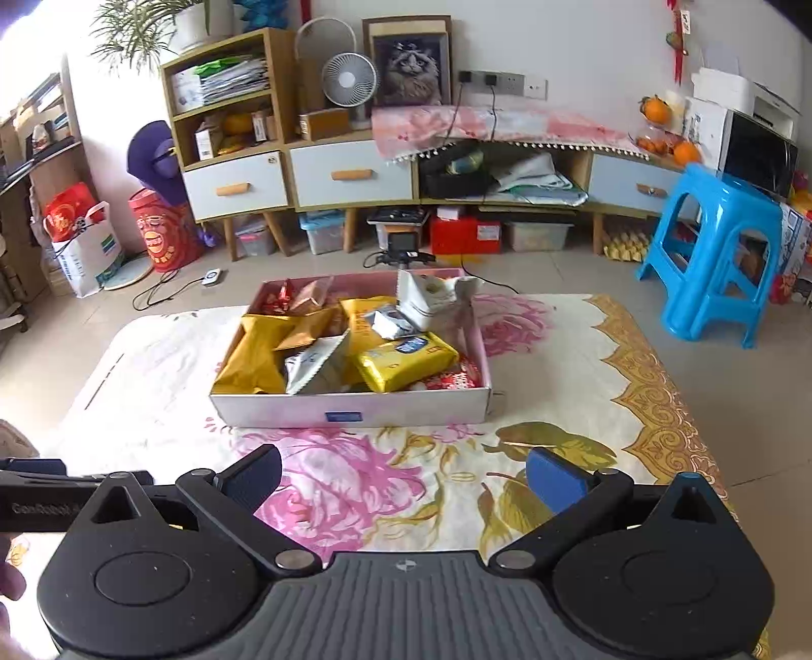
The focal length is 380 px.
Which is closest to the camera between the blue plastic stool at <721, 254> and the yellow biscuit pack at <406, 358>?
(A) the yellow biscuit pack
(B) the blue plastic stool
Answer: (A)
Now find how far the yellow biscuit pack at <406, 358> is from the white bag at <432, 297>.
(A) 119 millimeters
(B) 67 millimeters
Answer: (B)
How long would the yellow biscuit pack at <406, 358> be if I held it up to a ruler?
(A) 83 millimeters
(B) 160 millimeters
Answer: (A)
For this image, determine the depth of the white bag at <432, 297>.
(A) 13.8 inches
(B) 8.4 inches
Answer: (A)
